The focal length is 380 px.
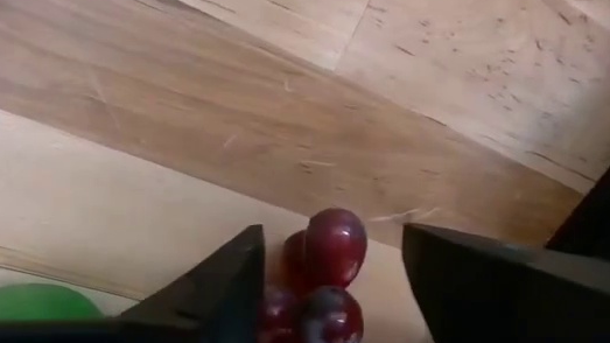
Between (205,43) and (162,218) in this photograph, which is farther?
(162,218)

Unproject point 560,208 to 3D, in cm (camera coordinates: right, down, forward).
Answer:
(9.4, 1.4, 13.8)

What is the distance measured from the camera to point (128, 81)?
10.2cm

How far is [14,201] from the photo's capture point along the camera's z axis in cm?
11.3

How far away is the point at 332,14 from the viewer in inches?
3.97

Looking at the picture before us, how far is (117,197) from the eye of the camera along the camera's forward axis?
0.116m

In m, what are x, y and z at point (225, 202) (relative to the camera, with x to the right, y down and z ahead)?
(-0.026, 0.010, 0.121)

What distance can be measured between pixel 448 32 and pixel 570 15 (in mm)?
37

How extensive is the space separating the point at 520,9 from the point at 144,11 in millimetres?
103

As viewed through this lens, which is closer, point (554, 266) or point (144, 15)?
point (554, 266)

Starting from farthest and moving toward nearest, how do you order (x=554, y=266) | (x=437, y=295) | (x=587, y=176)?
(x=587, y=176), (x=437, y=295), (x=554, y=266)

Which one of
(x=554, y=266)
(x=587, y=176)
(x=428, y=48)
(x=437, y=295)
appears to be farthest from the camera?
(x=587, y=176)

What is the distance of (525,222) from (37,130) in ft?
0.536

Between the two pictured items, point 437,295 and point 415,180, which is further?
point 415,180

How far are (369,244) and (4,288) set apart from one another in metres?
0.123

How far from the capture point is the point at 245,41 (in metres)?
0.101

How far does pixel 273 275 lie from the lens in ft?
0.430

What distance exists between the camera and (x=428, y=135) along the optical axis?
0.119 meters

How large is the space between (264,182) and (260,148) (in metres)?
0.012

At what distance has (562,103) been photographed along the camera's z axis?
12.0cm

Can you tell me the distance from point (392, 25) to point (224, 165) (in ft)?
0.207

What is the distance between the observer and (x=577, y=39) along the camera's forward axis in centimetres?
11.1

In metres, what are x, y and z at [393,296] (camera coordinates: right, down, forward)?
(0.035, 0.049, 0.148)
